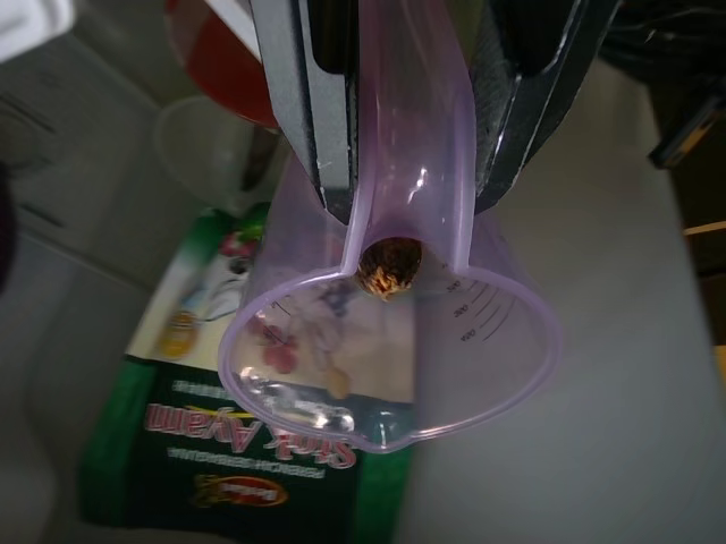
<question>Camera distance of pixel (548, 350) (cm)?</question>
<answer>roughly 12.9 cm</answer>
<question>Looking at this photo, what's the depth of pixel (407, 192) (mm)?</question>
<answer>roughly 89 mm</answer>
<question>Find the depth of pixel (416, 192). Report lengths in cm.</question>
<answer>roughly 8.9 cm</answer>
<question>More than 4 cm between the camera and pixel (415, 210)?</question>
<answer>yes</answer>
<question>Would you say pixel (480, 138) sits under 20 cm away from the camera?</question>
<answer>yes</answer>
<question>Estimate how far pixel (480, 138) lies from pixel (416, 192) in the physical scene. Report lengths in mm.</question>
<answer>roughly 16 mm</answer>
